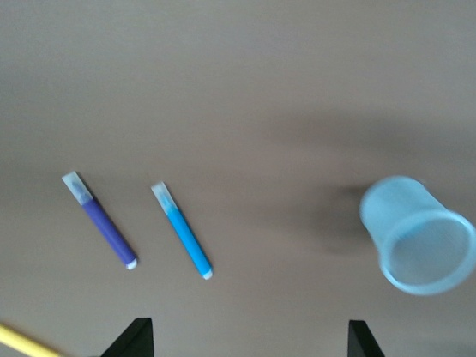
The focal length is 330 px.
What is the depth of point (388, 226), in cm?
31.5
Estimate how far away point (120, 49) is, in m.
0.32
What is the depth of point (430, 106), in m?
0.34
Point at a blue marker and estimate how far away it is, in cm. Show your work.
Position in the image: (174, 214)
Opposite edges: (156, 183), (210, 277)
Size in pixels = sqrt((210 - 156)**2 + (277 - 183)**2) = 108 px
Physical size ~ 13.6 cm
Distance = focal length * physical size / size in pixels = 330 * 13.6 / 108 = 41.6 cm
